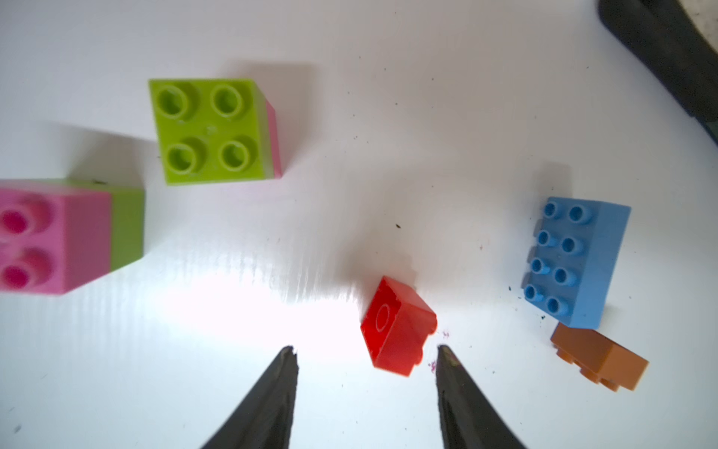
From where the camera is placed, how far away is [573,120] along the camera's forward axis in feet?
0.515

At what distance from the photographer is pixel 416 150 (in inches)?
5.48

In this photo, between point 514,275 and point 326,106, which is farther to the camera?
point 514,275

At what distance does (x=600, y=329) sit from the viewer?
0.184 metres

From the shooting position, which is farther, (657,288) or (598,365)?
(657,288)

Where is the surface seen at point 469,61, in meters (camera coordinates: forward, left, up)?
(0.139, -0.059, 0.082)

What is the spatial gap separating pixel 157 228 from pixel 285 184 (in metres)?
0.061

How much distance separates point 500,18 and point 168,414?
26.6cm

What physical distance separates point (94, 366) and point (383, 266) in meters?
0.148

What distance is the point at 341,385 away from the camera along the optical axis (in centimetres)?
14.8

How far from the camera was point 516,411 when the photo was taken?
0.178m

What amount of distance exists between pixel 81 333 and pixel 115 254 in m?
0.050

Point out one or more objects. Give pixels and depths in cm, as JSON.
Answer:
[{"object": "light blue brick", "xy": [578, 265], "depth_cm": 13.7}]

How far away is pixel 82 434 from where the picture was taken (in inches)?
4.83

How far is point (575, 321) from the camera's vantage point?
0.451 feet

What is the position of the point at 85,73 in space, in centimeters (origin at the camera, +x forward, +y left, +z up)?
(10.5, 11.6, 5.7)

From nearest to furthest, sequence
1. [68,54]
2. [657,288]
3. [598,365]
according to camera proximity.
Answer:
[68,54], [598,365], [657,288]

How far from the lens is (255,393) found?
75mm
